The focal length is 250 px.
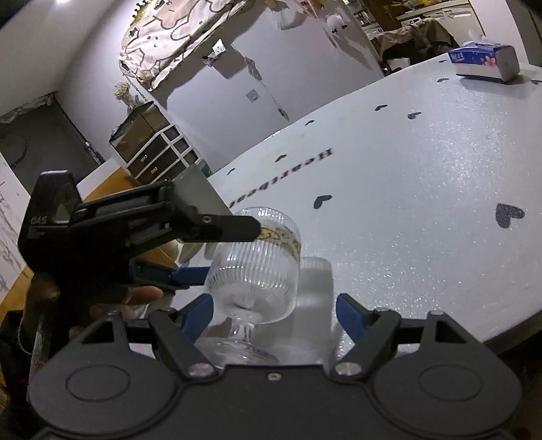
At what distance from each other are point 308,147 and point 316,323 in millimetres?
377

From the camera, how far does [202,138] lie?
135.0cm

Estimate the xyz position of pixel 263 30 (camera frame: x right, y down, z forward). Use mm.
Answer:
(-67, -1006, 935)

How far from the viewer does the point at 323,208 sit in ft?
0.934

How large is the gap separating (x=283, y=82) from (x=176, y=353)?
1.327 m

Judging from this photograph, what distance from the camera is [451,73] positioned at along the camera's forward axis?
34.8 centimetres

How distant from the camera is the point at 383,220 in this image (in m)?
0.211

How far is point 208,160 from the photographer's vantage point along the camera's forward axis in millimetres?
1434

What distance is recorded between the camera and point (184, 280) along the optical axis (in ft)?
0.752

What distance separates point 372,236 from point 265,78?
3.973ft

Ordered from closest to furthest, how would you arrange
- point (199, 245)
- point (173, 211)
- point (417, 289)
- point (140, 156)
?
point (173, 211), point (417, 289), point (199, 245), point (140, 156)

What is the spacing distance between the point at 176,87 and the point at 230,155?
52.3cm

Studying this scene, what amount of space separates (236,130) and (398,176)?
1236 mm

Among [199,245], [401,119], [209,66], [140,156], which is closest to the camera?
[401,119]

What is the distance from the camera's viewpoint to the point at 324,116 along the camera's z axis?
0.564m

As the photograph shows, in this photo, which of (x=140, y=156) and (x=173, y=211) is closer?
(x=173, y=211)

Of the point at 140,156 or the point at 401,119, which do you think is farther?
the point at 140,156

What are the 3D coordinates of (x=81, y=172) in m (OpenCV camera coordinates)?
(-1.293, -0.417, 1.263)

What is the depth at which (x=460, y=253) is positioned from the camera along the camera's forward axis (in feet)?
0.461

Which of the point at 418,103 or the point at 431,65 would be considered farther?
the point at 431,65

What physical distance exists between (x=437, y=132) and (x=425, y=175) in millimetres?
92

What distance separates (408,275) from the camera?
0.159 metres

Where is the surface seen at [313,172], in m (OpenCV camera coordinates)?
(0.055, -0.095, 0.371)
